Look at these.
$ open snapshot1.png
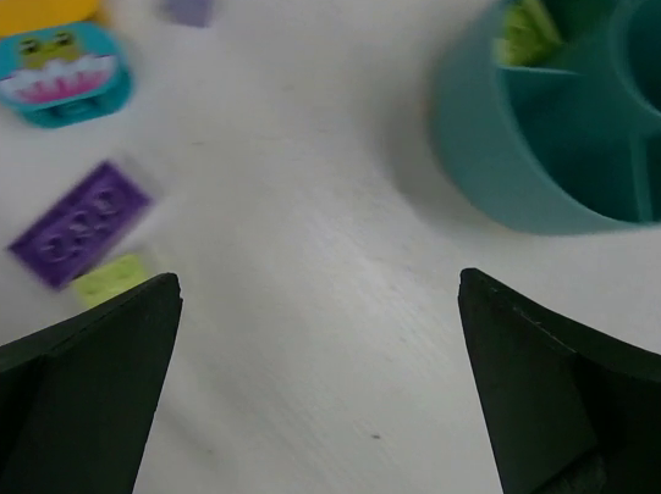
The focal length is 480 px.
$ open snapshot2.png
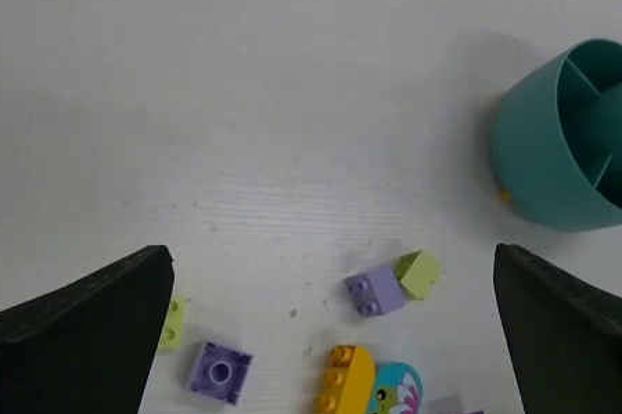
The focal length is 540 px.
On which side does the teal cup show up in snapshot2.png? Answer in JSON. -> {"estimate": "right"}
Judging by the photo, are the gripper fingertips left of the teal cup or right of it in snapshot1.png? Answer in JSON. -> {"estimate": "left"}
